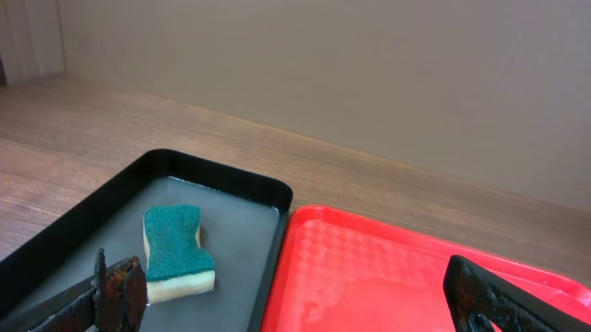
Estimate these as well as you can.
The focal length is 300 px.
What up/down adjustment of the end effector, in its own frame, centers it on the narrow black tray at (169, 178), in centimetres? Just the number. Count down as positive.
+11.3
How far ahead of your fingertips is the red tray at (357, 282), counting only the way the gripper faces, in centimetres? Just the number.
16.0
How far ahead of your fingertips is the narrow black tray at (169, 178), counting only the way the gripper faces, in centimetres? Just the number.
27.1
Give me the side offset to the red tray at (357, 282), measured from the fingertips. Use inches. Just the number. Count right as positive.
+2.6
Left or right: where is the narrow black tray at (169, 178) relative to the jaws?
left
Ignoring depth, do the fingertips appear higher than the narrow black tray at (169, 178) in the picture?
no
